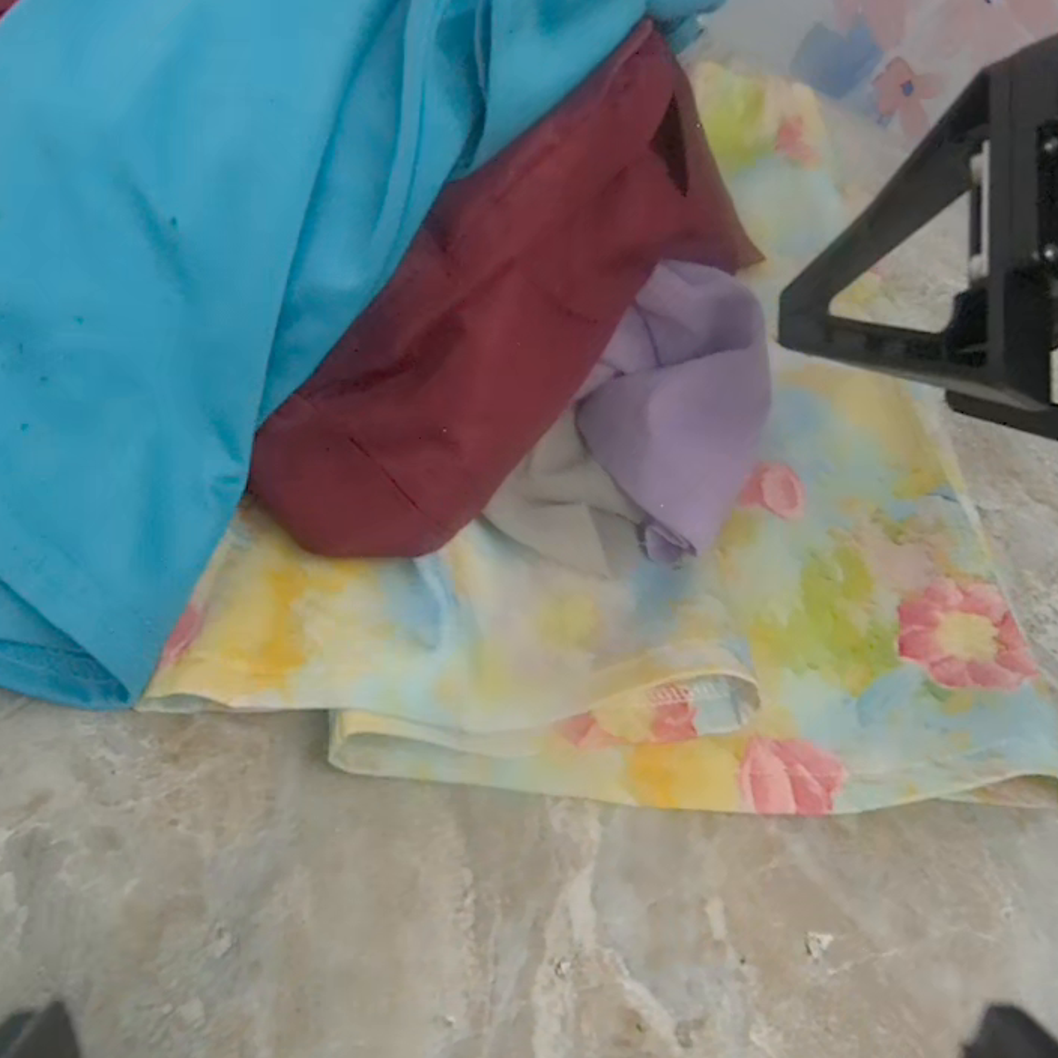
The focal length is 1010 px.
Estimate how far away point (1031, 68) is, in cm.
20.2
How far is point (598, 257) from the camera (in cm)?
33.0
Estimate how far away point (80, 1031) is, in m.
0.254
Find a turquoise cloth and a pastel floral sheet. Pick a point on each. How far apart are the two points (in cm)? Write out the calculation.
Turquoise cloth: pixel (224, 105), depth ≈ 31.8 cm
Pastel floral sheet: pixel (804, 675), depth ≈ 33.8 cm
Gap across the image ≈ 25.5 cm
Depth gap = 33.8 − 31.8 = 2.0 cm
Distance = √(gap across the image² + depth gap²) = √(25.5² + 2.0²) = 25.6 cm
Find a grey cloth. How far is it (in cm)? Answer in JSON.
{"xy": [564, 507], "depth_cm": 34.3}
